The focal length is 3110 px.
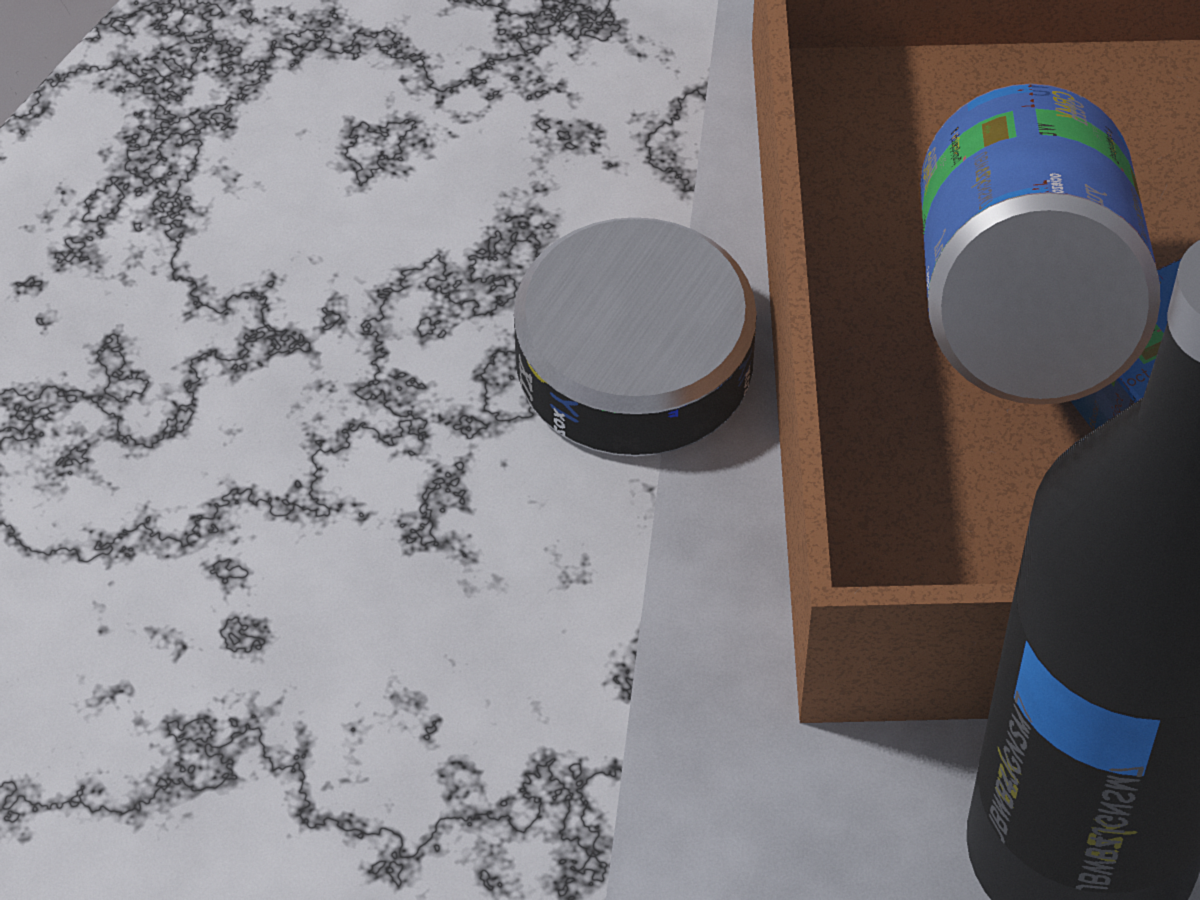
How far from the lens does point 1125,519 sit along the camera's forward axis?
2.682 feet

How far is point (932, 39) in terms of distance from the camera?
1191 mm

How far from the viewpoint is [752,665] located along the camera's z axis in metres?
1.044

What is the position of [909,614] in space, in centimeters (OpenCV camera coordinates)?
(9.7, 5.2, 97.5)

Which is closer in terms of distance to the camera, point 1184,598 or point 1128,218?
point 1184,598

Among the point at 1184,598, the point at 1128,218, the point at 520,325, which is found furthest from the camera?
the point at 520,325

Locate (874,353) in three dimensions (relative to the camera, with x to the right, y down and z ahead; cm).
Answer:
(9.8, -3.5, 111.3)

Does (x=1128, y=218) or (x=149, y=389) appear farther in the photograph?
(x=149, y=389)

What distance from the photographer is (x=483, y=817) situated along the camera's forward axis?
1013 millimetres

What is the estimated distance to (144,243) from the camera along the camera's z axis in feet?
3.758

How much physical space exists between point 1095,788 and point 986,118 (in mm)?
260

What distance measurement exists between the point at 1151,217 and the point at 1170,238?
0.012 m

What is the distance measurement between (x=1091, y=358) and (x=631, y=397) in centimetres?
16.1

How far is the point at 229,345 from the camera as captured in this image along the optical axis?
1119 millimetres

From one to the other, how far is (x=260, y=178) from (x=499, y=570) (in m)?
0.196

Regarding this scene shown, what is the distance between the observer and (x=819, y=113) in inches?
46.26

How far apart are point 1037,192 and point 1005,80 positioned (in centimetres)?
21.1

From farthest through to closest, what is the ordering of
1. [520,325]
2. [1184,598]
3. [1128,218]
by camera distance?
[520,325]
[1128,218]
[1184,598]

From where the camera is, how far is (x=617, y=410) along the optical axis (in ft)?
3.493

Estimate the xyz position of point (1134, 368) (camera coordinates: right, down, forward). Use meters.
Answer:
(0.182, -0.028, 1.060)

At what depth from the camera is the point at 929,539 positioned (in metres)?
1.068

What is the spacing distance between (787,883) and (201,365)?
0.948ft

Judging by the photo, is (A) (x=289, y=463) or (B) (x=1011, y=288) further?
(A) (x=289, y=463)
